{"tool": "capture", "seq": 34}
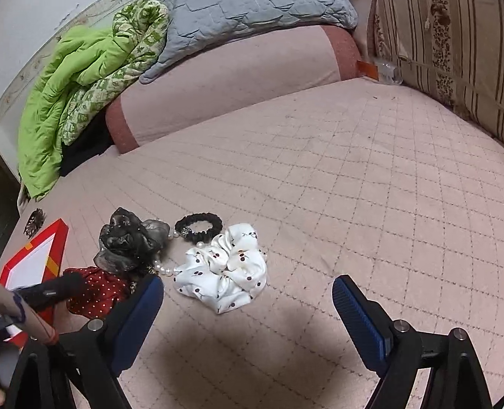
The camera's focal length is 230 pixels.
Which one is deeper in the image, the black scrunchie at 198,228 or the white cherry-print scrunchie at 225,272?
black scrunchie
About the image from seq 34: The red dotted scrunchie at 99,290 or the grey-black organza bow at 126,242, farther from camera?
grey-black organza bow
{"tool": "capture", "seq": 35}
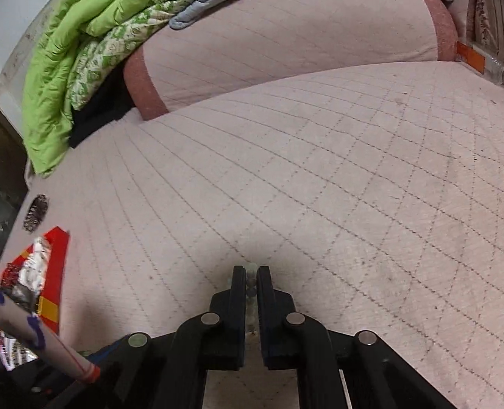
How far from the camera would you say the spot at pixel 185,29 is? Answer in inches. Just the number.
14.0
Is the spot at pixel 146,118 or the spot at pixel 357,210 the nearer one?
spot at pixel 357,210
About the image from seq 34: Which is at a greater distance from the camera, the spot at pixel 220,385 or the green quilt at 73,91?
green quilt at 73,91
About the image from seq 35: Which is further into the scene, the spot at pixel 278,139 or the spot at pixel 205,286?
spot at pixel 278,139
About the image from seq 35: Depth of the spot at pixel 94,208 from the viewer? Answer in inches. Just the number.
12.0
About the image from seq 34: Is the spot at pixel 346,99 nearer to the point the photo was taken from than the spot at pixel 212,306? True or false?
false
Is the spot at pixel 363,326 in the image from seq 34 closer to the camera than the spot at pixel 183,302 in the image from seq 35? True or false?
true
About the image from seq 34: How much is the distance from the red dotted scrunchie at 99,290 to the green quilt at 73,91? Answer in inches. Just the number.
30.8
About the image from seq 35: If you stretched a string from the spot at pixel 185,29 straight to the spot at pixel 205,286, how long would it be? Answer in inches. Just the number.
18.3
